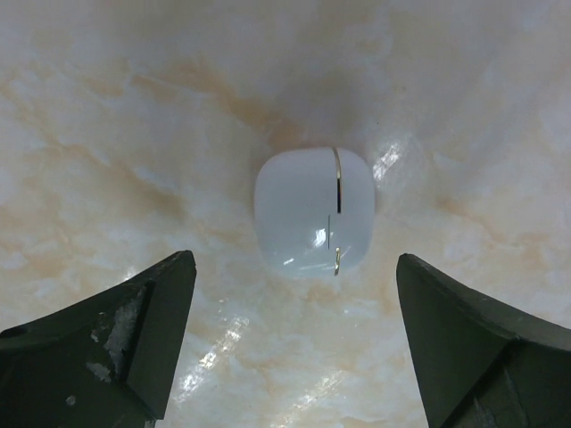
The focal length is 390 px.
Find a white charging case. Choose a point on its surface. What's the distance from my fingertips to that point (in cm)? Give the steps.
Where the fingertips would meet: at (292, 264), depth ≈ 14.9 cm
White charging case: at (313, 185), depth ≈ 13.4 cm
Ahead = object depth − fingertip depth = 13.4 − 14.9 = -1.5 cm
Right of the fingertips ≈ 0.7 cm
Down from the fingertips ≈ -2.9 cm
Total distance = √(ahead² + right² + down²) = √((-1.5)² + 0.7² + (-2.9)²) = 3.3 cm
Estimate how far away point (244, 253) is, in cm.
17.3
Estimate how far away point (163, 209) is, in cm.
15.9
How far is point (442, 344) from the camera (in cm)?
10.3
